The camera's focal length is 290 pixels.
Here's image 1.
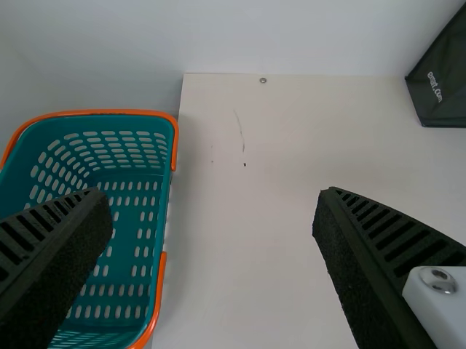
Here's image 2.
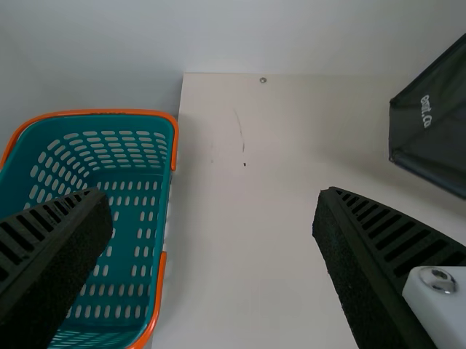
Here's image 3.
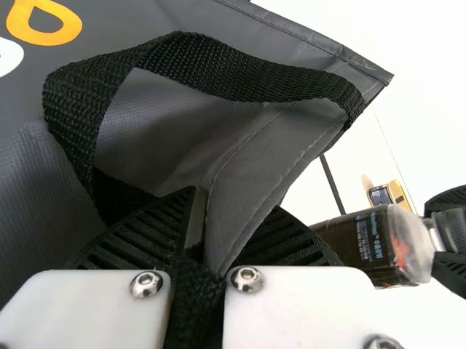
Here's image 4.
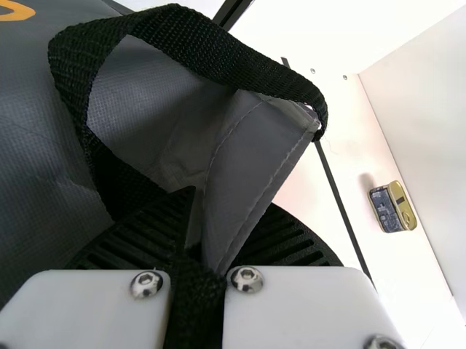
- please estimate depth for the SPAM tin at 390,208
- In this image, the depth of the SPAM tin at 390,208 is roughly 23.8 in.
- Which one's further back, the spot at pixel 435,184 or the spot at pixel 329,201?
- Between the spot at pixel 435,184 and the spot at pixel 329,201, the greater distance from the camera belongs to the spot at pixel 435,184.
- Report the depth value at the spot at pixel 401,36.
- The depth of the spot at pixel 401,36 is 25.3 in.
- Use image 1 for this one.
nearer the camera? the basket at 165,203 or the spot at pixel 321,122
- Of the basket at 165,203 and the spot at pixel 321,122, the shallower in depth is the basket at 165,203.
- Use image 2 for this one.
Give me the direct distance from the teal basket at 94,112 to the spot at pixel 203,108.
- The segment joining the teal basket at 94,112 and the spot at pixel 203,108 has a length of 7.8 in.
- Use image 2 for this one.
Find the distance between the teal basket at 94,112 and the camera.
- Measured from the camera, the teal basket at 94,112 is 18.9 in away.
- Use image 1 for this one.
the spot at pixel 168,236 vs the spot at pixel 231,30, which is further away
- Comparing the spot at pixel 168,236 with the spot at pixel 231,30, the object at greater depth is the spot at pixel 231,30.
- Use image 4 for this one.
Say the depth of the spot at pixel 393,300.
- The range from the camera to the spot at pixel 393,300 is 20.3 in.
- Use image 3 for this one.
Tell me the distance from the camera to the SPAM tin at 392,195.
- The SPAM tin at 392,195 appears at a camera distance of 24.6 in.
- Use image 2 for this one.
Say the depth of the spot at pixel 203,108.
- In camera coordinates, the spot at pixel 203,108 has a depth of 22.3 in.
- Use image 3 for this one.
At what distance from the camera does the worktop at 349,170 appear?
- Relative to the camera, the worktop at 349,170 sits at a depth of 22.6 in.
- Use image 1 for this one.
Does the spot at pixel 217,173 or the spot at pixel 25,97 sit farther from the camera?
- Out of the spot at pixel 217,173 and the spot at pixel 25,97, the one further from the camera is the spot at pixel 25,97.
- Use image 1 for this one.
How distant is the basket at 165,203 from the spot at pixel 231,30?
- As the crow flies, the spot at pixel 231,30 to the basket at 165,203 is 13.6 in.
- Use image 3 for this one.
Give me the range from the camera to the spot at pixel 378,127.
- Along the camera's viewing axis, the spot at pixel 378,127 is 28.7 in out.
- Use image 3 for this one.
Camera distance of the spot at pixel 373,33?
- In camera coordinates, the spot at pixel 373,33 has a depth of 23.5 in.
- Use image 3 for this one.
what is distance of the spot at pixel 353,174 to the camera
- Seen from the camera, the spot at pixel 353,174 lies at a depth of 22.7 in.
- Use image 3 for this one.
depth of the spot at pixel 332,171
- The spot at pixel 332,171 appears at a camera distance of 21.2 in.
